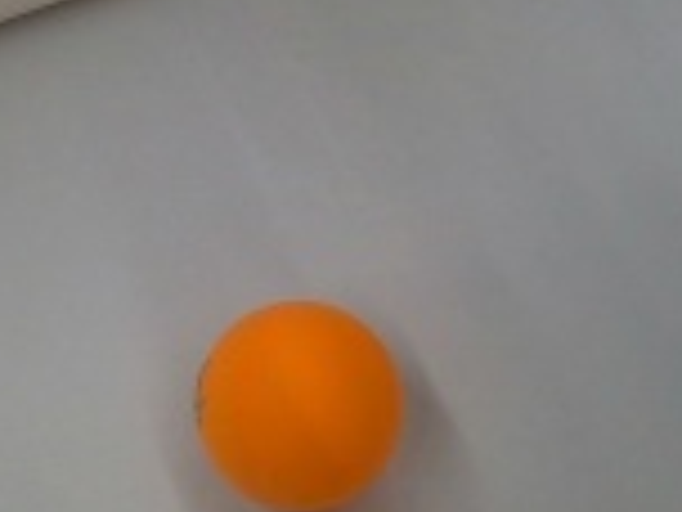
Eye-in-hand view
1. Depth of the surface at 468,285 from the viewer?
22.7 cm
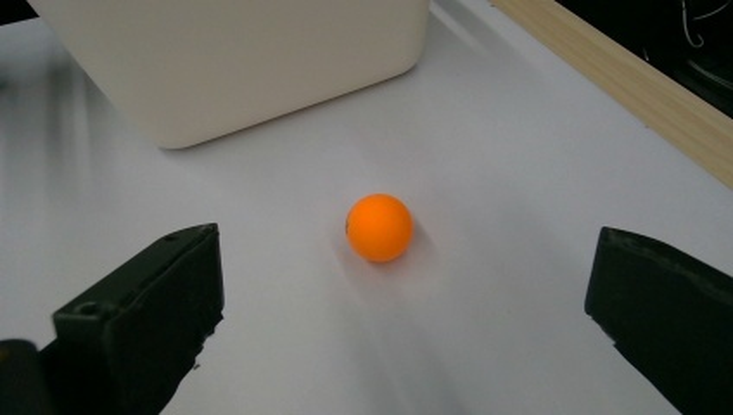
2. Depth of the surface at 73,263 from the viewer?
24.4 cm
